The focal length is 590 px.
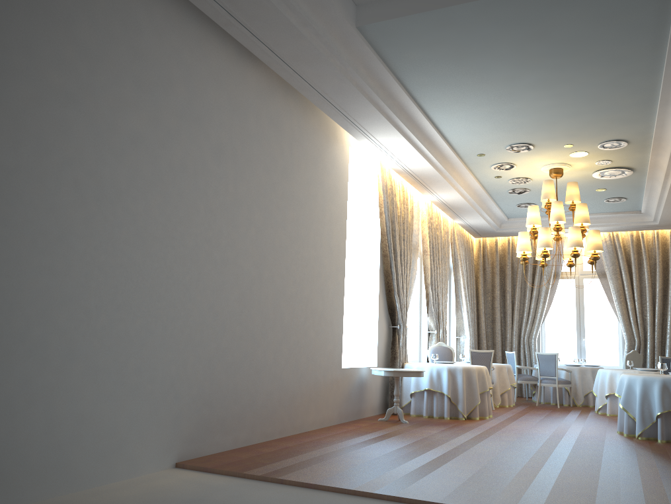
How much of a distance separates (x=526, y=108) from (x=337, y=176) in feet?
8.98

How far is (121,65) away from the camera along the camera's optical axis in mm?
4762

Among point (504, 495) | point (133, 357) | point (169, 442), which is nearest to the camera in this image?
point (504, 495)

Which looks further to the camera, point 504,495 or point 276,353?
point 276,353

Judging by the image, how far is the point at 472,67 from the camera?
22.3 feet

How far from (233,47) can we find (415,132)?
326cm

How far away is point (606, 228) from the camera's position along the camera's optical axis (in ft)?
45.5

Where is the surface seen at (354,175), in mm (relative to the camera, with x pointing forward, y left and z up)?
(10306, -325, 1342)

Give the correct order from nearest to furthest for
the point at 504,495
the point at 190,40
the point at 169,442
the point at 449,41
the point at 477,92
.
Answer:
the point at 504,495 < the point at 169,442 < the point at 190,40 < the point at 449,41 < the point at 477,92

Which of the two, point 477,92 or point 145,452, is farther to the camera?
point 477,92

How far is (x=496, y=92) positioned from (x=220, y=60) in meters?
3.53

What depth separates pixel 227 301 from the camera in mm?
5937

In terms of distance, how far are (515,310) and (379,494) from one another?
11317 millimetres

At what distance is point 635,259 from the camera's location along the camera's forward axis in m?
13.9

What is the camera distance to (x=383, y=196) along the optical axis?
9.97 meters

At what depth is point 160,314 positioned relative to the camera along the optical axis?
16.6ft

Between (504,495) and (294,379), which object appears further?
(294,379)

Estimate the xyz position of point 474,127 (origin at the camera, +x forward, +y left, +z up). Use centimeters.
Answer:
(861, -204, 183)

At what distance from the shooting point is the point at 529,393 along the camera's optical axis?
14398 millimetres

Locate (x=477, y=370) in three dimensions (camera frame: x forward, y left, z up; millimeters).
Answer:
(9560, -2318, -1924)

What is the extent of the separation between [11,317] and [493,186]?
956 centimetres

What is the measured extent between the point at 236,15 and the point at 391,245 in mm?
5269

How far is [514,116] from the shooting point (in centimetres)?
817
